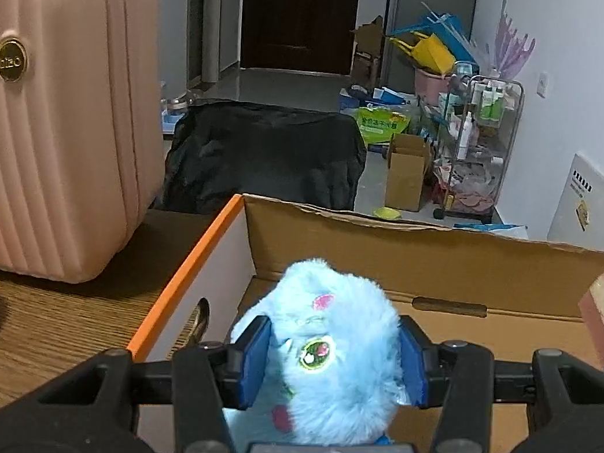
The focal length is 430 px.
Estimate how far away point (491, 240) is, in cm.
28.3
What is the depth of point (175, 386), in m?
0.082
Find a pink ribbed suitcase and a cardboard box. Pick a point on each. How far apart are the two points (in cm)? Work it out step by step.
Pink ribbed suitcase: at (19, 135), depth: about 20.9 cm
Cardboard box: at (409, 153), depth: about 193.8 cm
Offset across the image: about 58.9 cm
Depth offset = 193.8 - 20.9 = 172.9 cm
Total distance = sqrt(offset across the image^2 + depth offset^2) = sqrt(58.9^2 + 172.9^2) = 182.7 cm
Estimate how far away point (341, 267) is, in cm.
31.0
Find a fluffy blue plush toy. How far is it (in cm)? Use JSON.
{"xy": [331, 383], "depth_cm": 12.7}
